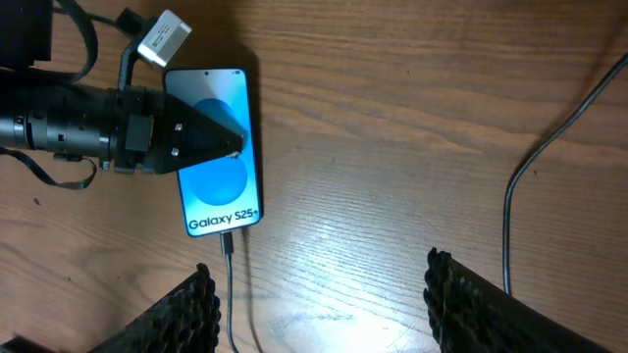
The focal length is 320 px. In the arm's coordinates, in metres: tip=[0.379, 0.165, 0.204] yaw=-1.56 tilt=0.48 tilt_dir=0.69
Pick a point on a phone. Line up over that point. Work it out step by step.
Phone: pixel (219, 182)
Spot straight below the gripper: (382, 199)
Error right in the image ≈ -0.151 m
Error up in the image ≈ 0.014 m
Image right, in the arm's axes = (cos(yaw), sin(yaw)) = (cos(-1.56), sin(-1.56)) = (0.011, -1.000)
Image up, in the arm's axes = (-sin(yaw), cos(yaw)) = (1.000, 0.011)
Move = error right × image right + error up × image up = -0.151 × (0.011, -1.000) + 0.014 × (1.000, 0.011) = (0.012, 0.151) m
Goal = tip + move = (0.379, 0.165) + (0.012, 0.151) = (0.391, 0.316) m
Distance to move = √(0.012² + 0.151²) = 0.151 m
Lined up to begin with (within 0.02 m)? 0.151 ≥ 0.02, so no
